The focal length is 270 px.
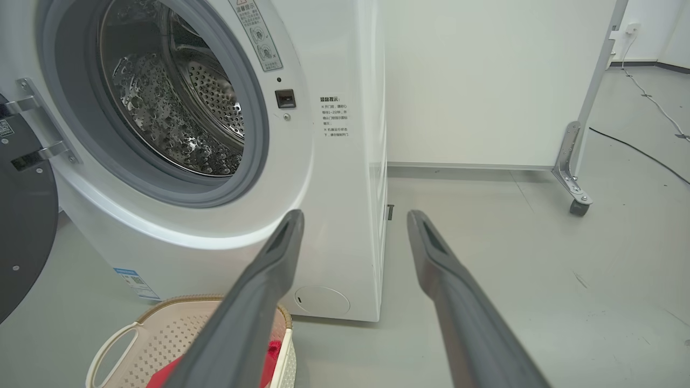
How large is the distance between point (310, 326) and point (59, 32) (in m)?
0.602

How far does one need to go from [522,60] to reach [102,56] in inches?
35.87

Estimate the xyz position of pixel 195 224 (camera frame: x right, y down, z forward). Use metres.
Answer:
(-0.256, 0.054, 0.455)

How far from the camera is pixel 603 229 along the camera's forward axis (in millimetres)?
697

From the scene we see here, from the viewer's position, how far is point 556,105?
73.7 cm

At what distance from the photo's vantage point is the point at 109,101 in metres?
0.423

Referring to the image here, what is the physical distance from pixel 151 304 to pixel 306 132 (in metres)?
0.628

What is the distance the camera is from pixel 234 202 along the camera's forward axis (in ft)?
1.348

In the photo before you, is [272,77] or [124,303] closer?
[272,77]

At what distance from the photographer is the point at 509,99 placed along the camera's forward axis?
756mm

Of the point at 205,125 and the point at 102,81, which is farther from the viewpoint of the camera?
the point at 205,125

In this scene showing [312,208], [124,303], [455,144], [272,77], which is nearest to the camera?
[272,77]

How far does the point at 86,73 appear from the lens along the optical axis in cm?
37.1

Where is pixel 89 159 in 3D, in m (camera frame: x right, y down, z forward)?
(-0.407, -0.053, 0.409)

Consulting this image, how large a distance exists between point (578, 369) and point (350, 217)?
1.600 feet

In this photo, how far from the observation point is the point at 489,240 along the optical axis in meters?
0.712

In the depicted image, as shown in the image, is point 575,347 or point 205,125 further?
point 205,125

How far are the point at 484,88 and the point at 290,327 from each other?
2.569 feet

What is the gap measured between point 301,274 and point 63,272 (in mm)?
799

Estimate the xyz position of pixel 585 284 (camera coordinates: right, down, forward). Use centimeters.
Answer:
(53.8, 20.4, 57.1)

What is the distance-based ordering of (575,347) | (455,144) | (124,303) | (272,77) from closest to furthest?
1. (272,77)
2. (575,347)
3. (124,303)
4. (455,144)

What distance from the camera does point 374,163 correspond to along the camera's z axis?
35.4 cm

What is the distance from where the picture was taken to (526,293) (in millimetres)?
568
